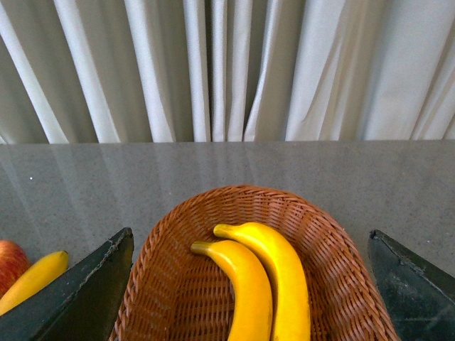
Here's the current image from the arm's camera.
Compute the displacement from the fingertips to the basket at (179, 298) in the end-effector frame. Measure in centimetres. A rough figure will do. Digits only. Positive means right and up and forward. -6, -21, 13
